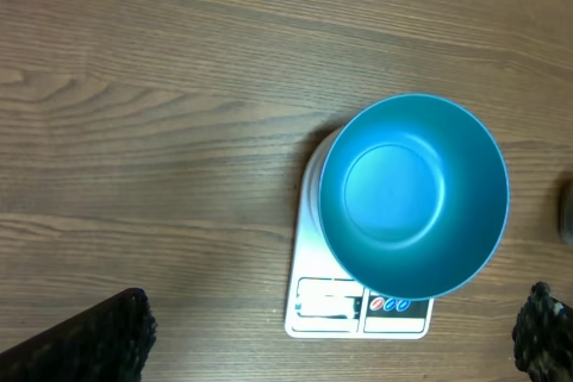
Depth to the white scale located at (334, 310), please.

38.2 centimeters

What is the Euclidean distance from the gripper fingertips to the blue bowl located at (416, 186)?

30.0 centimeters

